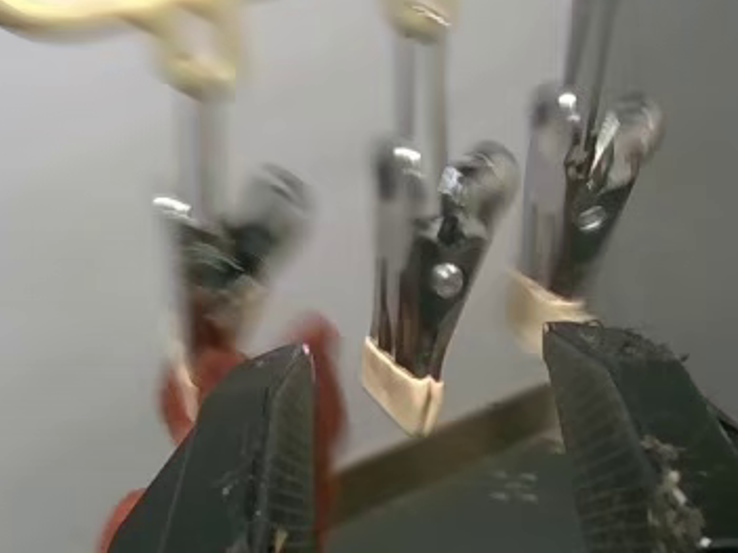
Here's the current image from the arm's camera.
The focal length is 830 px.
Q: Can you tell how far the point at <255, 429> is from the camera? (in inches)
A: 3.1 in
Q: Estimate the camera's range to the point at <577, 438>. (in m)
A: 0.090 m
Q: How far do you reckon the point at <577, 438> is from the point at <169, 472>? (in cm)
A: 4.4 cm
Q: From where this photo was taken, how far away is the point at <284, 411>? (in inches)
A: 3.4 in
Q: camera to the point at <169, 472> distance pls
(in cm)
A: 7.5 cm
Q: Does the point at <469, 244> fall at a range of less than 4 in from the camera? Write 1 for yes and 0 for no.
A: 0
